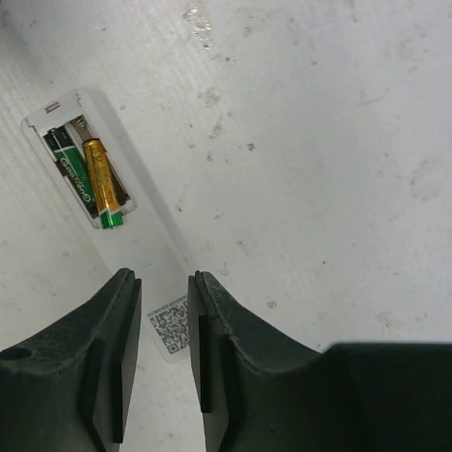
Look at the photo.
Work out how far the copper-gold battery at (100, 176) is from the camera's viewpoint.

19.2 centimetres

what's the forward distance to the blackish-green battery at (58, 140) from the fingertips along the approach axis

6.9 centimetres

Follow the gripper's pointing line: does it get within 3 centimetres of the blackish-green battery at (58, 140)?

no

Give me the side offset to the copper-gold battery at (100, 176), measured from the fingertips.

left by 3.0 centimetres

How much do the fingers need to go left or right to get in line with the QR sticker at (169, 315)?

right by 0.2 centimetres

